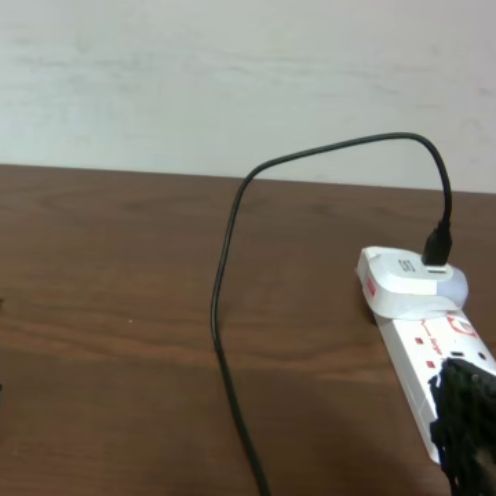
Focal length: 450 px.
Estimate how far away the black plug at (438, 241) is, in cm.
36.6
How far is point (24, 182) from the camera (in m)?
0.580
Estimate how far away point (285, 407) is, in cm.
29.3
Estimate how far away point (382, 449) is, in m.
0.267
